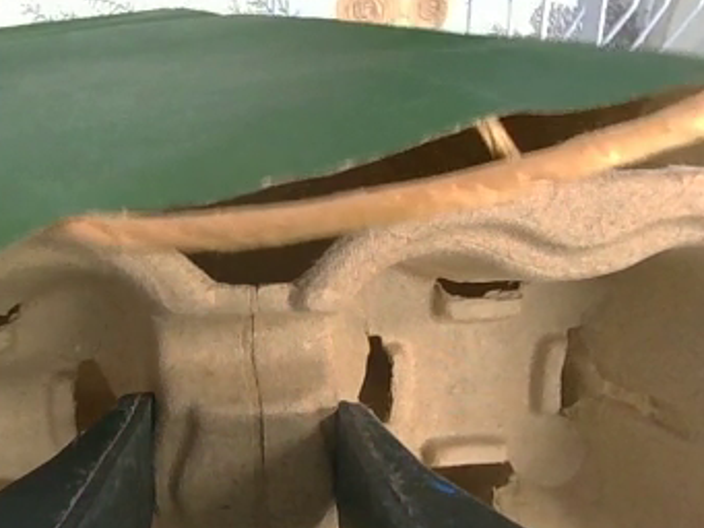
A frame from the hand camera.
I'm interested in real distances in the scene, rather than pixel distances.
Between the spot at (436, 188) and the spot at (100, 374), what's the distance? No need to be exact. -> roughly 75 mm
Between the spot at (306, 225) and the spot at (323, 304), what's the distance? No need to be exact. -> roughly 13 mm
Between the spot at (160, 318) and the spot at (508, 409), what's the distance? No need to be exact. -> roughly 93 mm
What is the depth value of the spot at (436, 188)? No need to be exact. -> roughly 132 mm
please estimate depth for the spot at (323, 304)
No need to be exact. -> roughly 130 mm
